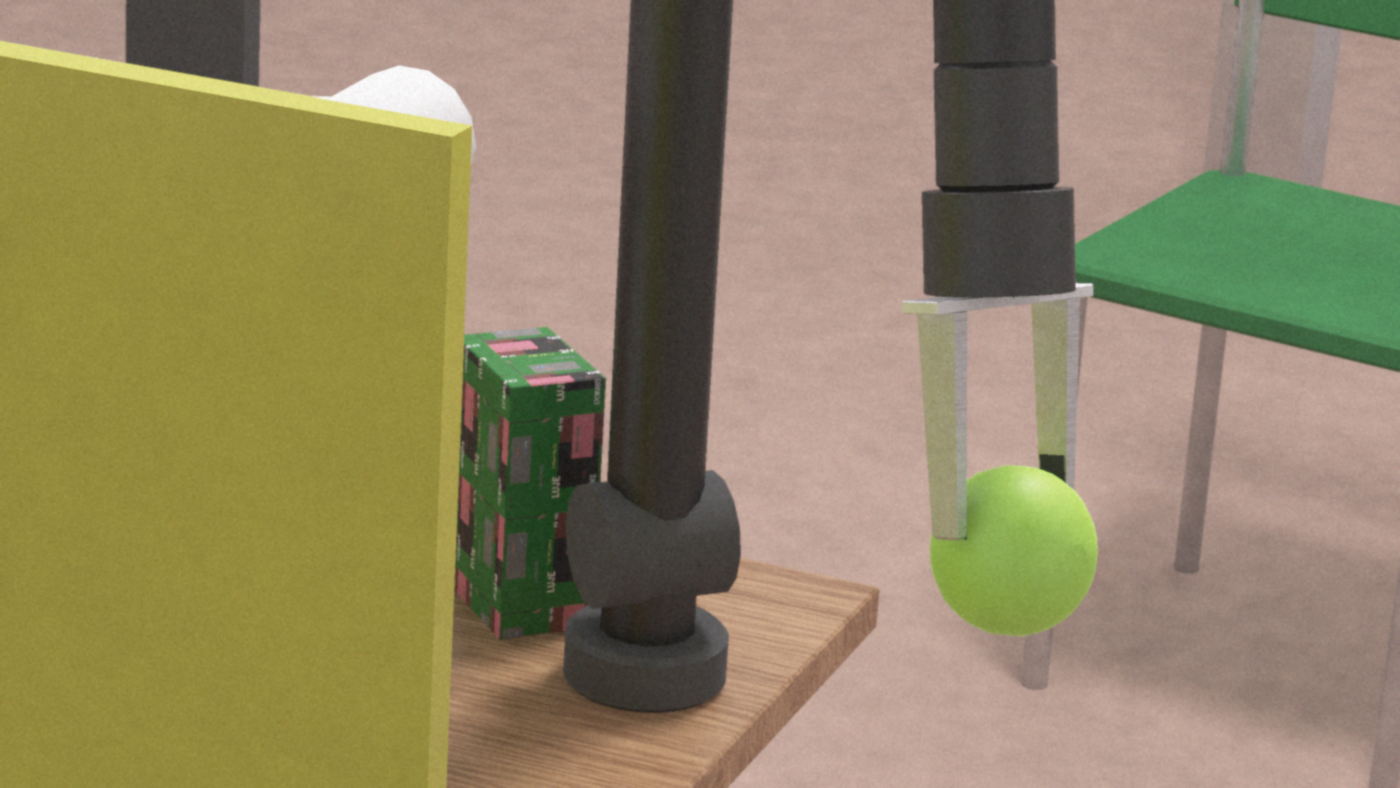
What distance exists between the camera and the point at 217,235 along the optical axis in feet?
5.270

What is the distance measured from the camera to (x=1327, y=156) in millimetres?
5593

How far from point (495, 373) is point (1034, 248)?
55.7 centimetres

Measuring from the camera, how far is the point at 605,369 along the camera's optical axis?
4530 mm

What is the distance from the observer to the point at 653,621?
6.949ft

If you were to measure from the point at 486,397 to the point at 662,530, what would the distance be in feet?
0.516

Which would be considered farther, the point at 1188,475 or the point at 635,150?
the point at 1188,475

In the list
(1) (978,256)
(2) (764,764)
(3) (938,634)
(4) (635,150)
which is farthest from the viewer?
(3) (938,634)

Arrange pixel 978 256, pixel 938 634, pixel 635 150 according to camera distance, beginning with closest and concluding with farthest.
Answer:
pixel 978 256 < pixel 635 150 < pixel 938 634

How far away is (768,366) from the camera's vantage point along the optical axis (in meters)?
4.575

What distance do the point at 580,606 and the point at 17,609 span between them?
56.3 centimetres

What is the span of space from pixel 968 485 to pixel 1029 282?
103 millimetres

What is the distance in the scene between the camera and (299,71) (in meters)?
5.691

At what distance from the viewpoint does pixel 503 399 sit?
2.156 metres

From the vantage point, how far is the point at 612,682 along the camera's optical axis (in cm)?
211.3

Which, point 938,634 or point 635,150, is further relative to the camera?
point 938,634

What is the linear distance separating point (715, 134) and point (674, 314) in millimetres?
105

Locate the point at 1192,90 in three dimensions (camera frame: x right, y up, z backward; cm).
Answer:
(79.6, 49.1, -589.9)

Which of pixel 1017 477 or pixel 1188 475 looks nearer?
pixel 1017 477

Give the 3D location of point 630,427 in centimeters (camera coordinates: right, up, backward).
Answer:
(-4.0, -1.9, -208.1)

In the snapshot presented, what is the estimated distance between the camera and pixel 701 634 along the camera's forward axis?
7.032 feet

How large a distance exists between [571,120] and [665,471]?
347.9 cm

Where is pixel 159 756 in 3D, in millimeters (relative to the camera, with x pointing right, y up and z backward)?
(-253, -170, -1708)
